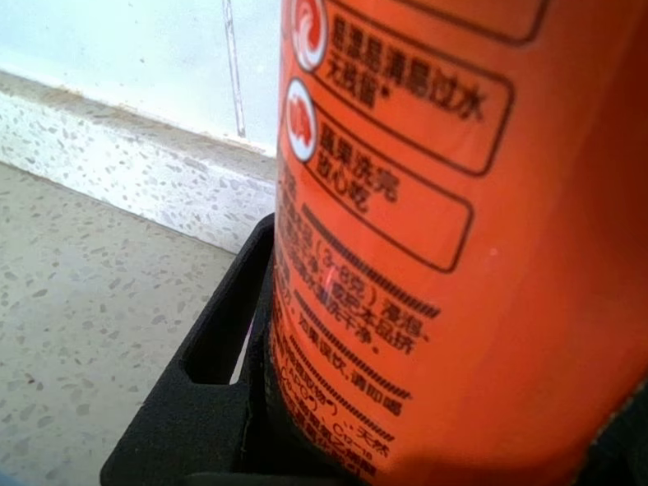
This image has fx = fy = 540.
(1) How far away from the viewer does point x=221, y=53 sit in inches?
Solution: 7.5in
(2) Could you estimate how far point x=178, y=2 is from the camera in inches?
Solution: 7.4in
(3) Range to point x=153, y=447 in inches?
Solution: 2.9in
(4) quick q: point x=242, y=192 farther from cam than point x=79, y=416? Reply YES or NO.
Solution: YES
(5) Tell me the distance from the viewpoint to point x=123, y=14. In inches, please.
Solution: 8.0in
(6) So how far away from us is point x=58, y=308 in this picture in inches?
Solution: 7.9in
